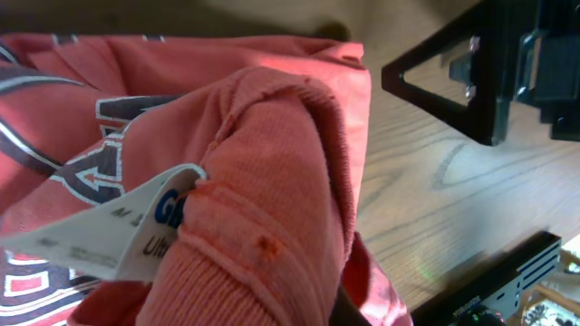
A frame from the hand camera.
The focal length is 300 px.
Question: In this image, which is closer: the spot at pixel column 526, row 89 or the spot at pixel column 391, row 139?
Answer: The spot at pixel column 526, row 89

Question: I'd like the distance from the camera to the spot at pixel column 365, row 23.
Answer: About 21.6 centimeters

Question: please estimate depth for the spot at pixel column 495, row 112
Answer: About 12.5 centimeters

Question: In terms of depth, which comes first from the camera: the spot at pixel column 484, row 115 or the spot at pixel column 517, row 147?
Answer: The spot at pixel column 484, row 115

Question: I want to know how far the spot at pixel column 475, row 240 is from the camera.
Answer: About 36.7 centimeters

